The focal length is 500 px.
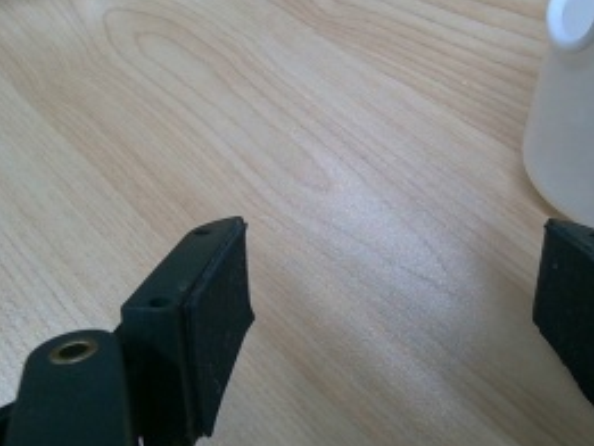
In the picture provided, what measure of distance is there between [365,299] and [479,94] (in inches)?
3.21

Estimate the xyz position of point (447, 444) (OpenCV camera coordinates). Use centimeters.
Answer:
(3.3, 4.9, 10.5)

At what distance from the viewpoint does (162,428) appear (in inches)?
2.89

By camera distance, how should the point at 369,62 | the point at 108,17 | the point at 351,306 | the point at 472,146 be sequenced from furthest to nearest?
the point at 108,17
the point at 369,62
the point at 472,146
the point at 351,306

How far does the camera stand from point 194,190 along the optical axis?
15.1 cm

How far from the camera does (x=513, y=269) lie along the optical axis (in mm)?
124

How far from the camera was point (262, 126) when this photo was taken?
161 millimetres

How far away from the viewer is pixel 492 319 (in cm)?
11.8

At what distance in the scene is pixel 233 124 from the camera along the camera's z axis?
6.42 inches

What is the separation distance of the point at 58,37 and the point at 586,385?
0.207 metres

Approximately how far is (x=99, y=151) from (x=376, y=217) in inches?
3.59

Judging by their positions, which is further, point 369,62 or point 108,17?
point 108,17

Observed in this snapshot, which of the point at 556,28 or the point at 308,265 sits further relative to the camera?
the point at 308,265

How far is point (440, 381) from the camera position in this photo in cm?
11.2

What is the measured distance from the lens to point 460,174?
0.142 meters

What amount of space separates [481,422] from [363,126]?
93 mm

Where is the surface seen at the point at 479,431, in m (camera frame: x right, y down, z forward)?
(0.041, 0.047, 0.105)

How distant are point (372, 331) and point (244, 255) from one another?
4.2 centimetres

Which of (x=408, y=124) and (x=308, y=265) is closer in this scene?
(x=308, y=265)

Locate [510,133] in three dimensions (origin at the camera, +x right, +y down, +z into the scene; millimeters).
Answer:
(66, -28, 148)

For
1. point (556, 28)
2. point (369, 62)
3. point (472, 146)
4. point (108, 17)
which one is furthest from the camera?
point (108, 17)

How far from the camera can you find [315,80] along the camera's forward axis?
169mm

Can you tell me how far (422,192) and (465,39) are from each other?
0.069 metres
